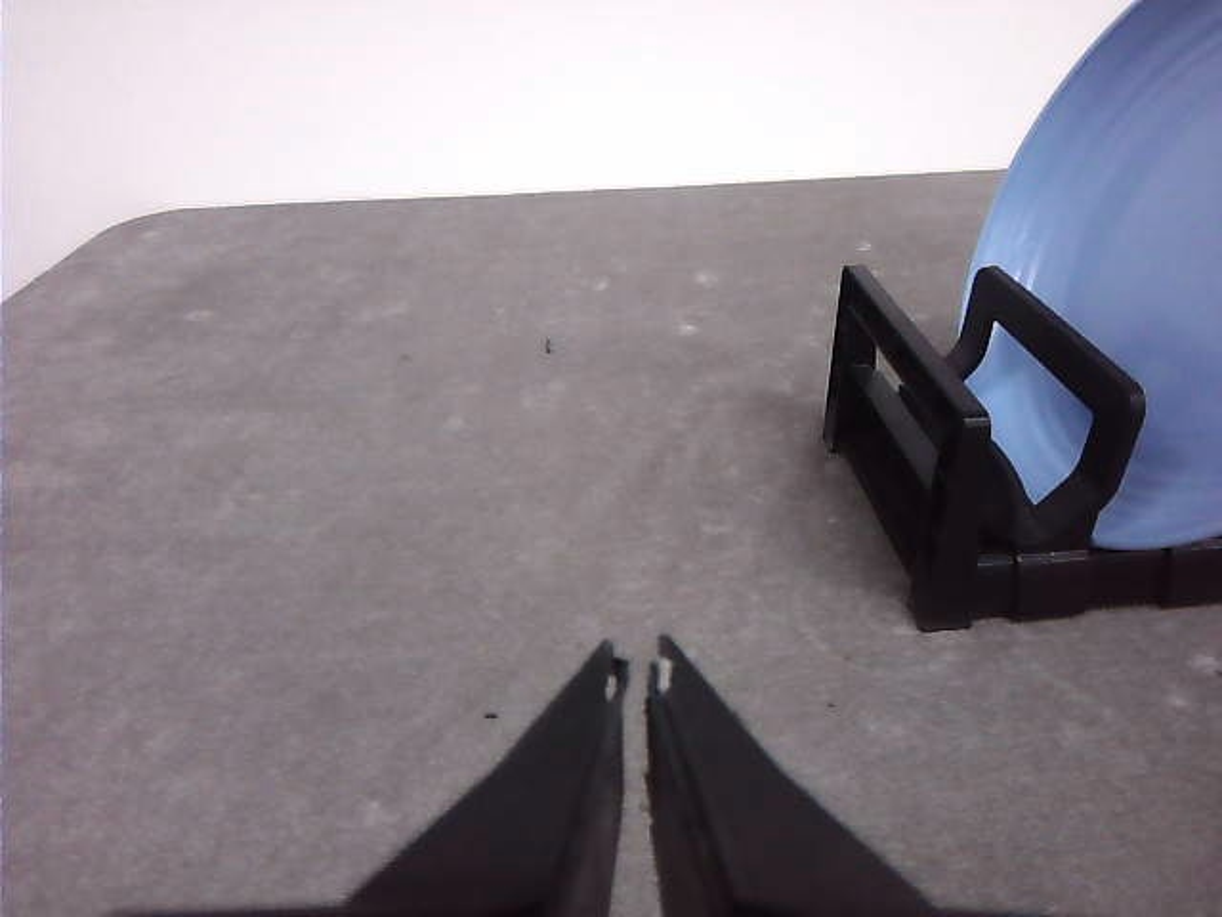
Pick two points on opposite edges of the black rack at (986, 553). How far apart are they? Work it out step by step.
Physical size ≈ 12.8 cm
Edges: (1000, 270), (1035, 618)
Size in pixels = √((1035 - 1000)² + (618 - 270)²) = 350 px
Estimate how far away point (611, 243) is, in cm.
59.3
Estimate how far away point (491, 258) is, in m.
0.578
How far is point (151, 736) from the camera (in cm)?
25.9
